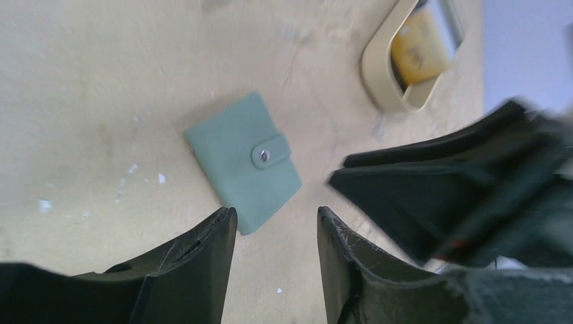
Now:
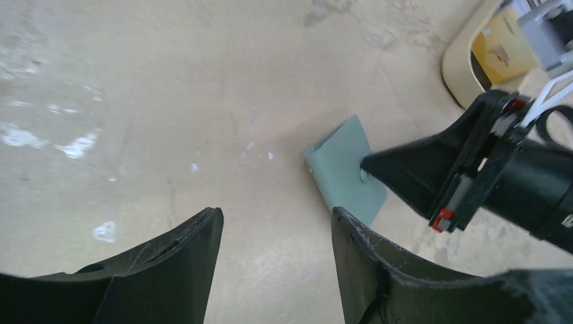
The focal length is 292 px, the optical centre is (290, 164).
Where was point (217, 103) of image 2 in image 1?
[78, 113]
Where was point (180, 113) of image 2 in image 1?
[14, 128]
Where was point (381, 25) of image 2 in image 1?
[297, 15]
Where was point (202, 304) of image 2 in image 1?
on the gripper
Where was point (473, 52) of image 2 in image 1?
[392, 52]
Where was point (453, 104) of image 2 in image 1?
[371, 105]
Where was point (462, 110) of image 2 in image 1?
[380, 110]
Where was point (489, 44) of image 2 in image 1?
[406, 44]
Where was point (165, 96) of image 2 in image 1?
out of view
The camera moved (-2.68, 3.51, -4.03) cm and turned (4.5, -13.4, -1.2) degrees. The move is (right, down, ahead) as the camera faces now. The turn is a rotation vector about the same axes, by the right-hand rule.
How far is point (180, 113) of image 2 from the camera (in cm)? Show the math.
In image 1: (14, 128)
Lens distortion: small
With the camera's turn undone = (14, 128) rotated by (-4.5, 13.4, 1.2) degrees = (123, 151)
Parallax in x = 123 - 180 = -57 px
Pixels from centre = 123 - 290 = -167 px
Depth = (focal length * move right - pixels from centre * move ahead) / parallax = (292 * (-2.68) - (-167) * (-4.03)) / (-57) = (-782.56 - 673.01) / (-57) = -1455.57 / (-57) = 25.5 cm
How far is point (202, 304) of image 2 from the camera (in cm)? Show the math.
In image 1: it moves with the camera, so can't triangulate
Depth ≈ 11.5 cm
